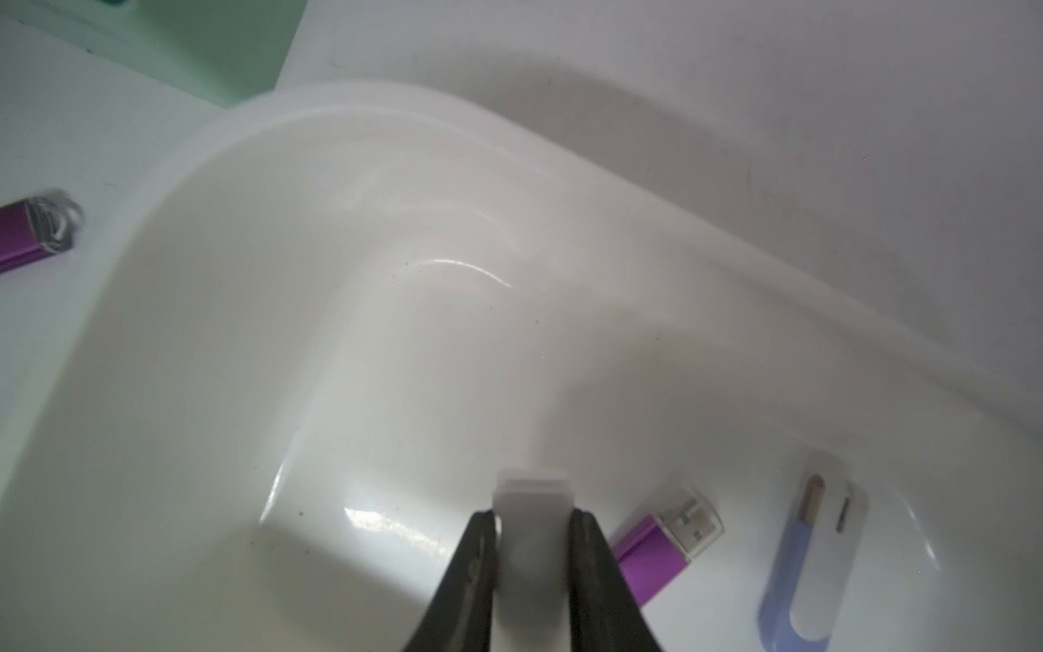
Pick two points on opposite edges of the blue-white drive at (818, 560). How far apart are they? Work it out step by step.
Actual span ≈ 2.8 cm
Opposite edges: (778, 547), (852, 572)
Span in pixels = sqrt((852 - 778)^2 + (572 - 547)^2) = 78 px
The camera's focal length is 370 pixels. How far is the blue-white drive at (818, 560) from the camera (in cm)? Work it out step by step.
Depth = focal length * actual span / span in pixels = 370 * 2.8 / 78 = 13.3 cm
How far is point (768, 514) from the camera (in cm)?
12.5
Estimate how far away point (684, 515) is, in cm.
12.3
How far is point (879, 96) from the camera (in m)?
0.13
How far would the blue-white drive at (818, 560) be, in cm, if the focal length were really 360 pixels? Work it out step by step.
Depth = focal length * actual span / span in pixels = 360 * 2.8 / 78 = 12.9 cm
